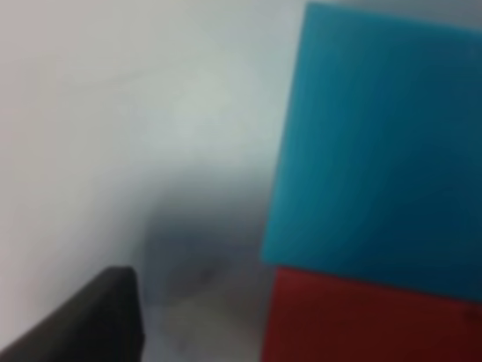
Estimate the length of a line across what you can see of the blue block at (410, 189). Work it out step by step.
True span ~ 4.2 cm
Opposite edges: (393, 284), (441, 25)
Span in pixels = sqrt((441 - 393)**2 + (284 - 25)**2) = 263 px
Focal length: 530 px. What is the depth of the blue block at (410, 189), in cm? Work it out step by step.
Depth = focal length * true span / span in pixels = 530 * 4.2 / 263 = 8.5 cm
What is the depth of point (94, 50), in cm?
12.4
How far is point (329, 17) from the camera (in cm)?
8.3
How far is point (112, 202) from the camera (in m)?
0.129
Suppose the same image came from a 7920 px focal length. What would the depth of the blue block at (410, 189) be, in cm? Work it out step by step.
Depth = focal length * true span / span in pixels = 7920 * 4.2 / 263 = 126.5 cm
